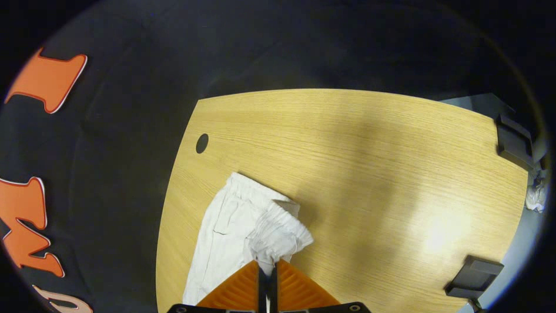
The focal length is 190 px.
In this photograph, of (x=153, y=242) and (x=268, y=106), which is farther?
(x=153, y=242)

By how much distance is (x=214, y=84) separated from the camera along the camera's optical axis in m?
0.53

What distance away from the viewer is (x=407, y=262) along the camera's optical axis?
0.13m

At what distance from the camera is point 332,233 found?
0.20m

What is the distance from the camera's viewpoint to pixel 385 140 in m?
0.19

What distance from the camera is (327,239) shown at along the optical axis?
0.20 m

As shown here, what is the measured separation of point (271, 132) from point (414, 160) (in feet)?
0.70

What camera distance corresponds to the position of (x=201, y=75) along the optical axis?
0.49 metres

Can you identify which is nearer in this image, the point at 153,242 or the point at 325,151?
the point at 325,151

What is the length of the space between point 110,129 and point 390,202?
0.56m

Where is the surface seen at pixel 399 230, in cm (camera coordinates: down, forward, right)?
(8.2, 15.5, 13.1)

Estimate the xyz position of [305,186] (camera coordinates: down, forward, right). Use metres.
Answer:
(0.043, 0.237, 0.036)

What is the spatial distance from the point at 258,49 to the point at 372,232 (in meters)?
0.57

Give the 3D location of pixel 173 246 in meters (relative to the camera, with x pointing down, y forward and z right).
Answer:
(0.269, 0.398, -0.283)

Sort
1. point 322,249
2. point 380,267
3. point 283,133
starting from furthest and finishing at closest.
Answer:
point 283,133, point 322,249, point 380,267

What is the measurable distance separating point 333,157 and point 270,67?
464 mm

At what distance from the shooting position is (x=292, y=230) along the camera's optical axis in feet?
0.48

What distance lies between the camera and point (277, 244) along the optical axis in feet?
0.46

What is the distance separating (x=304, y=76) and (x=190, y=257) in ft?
2.32

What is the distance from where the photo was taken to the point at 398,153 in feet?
0.59

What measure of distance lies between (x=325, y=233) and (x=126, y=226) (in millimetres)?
547

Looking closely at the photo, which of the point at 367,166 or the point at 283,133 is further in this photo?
the point at 283,133

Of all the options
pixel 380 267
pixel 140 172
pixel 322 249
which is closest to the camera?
pixel 380 267
